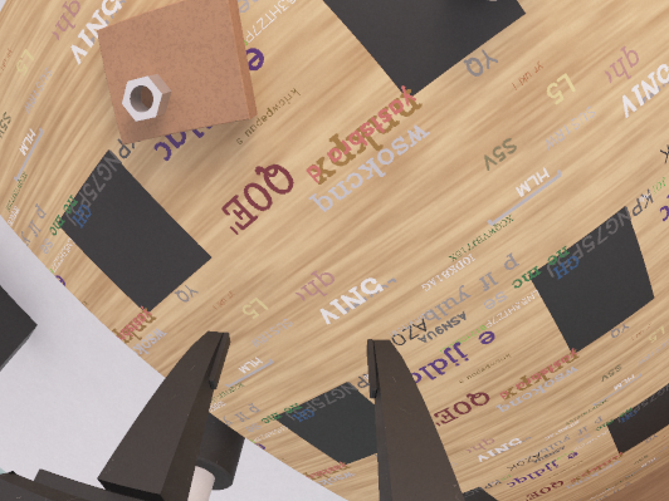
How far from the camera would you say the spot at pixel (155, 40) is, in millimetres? 204 millimetres
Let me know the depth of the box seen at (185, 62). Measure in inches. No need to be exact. 8 inches
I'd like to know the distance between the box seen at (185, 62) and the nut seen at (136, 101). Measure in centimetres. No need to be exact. 4 centimetres
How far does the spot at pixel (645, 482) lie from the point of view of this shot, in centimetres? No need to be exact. 45 centimetres
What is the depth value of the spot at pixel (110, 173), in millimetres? 270 millimetres
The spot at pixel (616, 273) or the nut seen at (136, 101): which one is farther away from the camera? the spot at pixel (616, 273)
